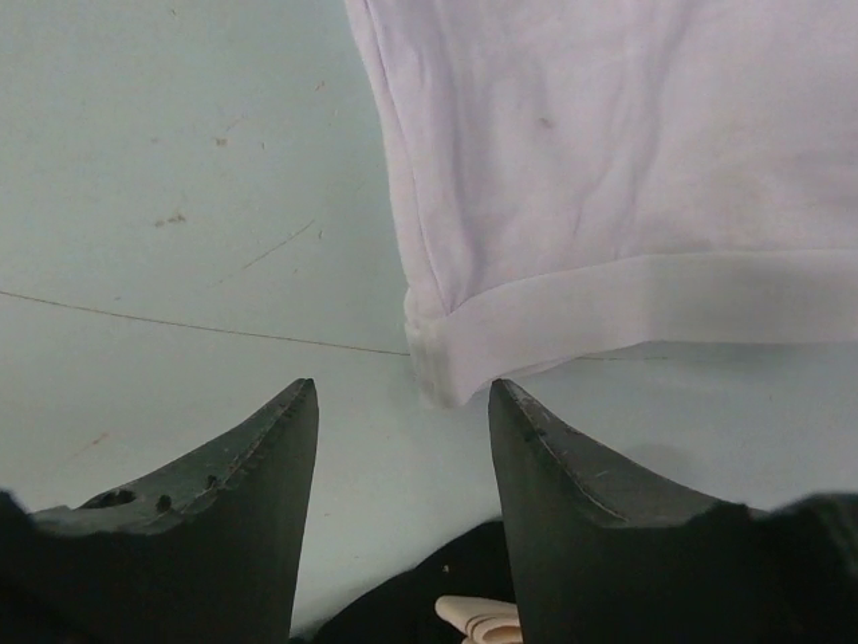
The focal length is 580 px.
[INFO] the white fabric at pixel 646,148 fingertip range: 11.3 cm
